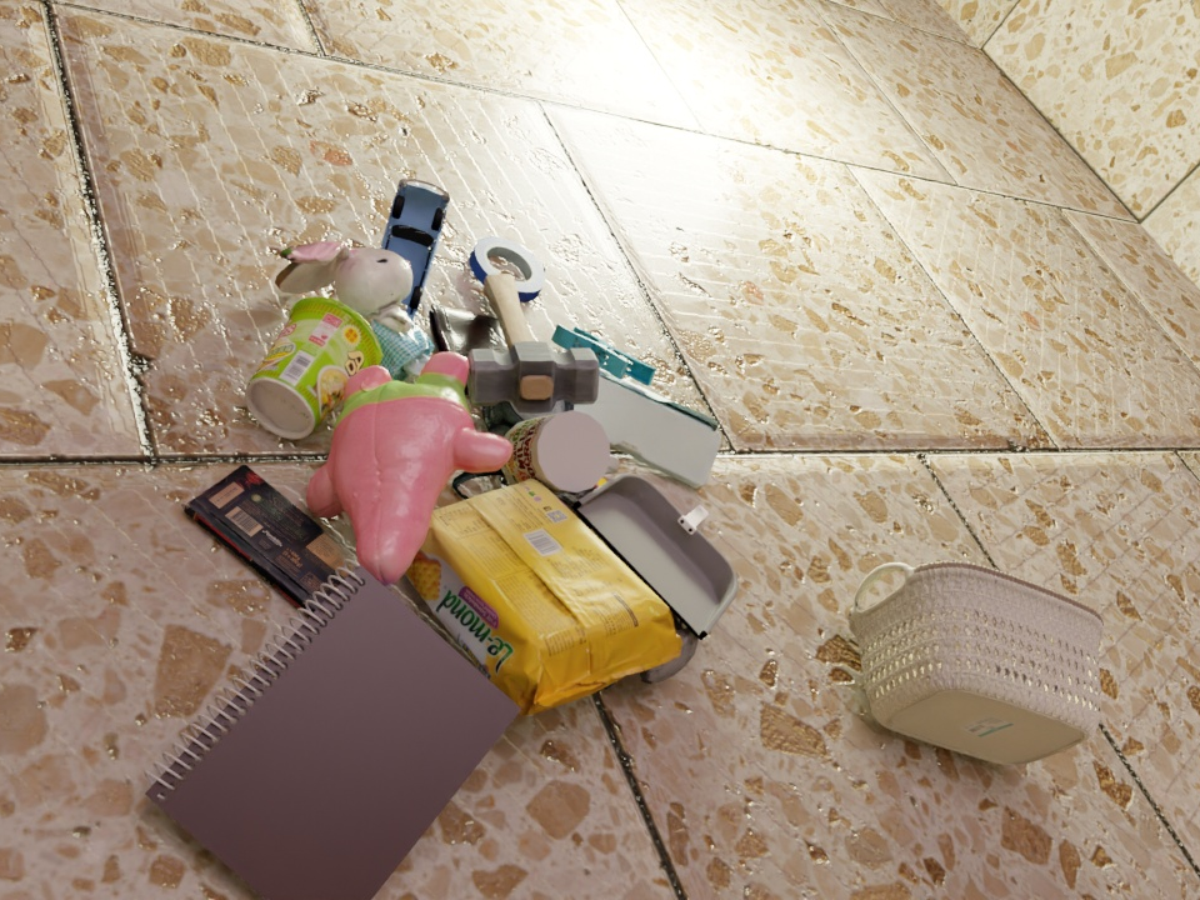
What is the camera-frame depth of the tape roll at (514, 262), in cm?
136.0
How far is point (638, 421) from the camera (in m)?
1.238
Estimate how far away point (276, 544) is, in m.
0.949
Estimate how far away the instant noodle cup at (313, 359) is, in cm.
105.0
